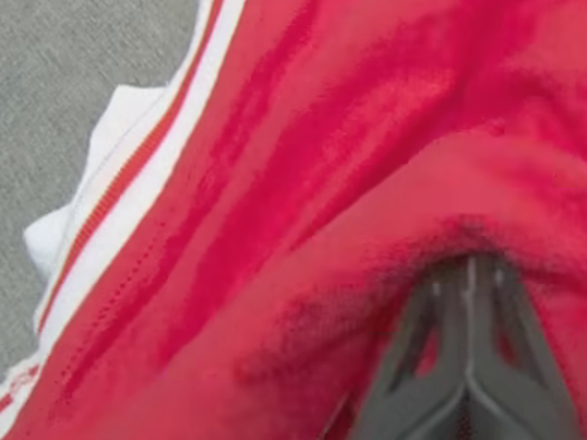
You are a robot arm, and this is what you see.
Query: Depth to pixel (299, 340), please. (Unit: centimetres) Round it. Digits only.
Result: 10
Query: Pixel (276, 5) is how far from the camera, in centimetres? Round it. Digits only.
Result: 15
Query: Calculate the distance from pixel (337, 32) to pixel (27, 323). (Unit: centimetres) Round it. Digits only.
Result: 10
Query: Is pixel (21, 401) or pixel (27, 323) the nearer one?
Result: pixel (21, 401)
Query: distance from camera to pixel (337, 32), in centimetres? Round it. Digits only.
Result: 14
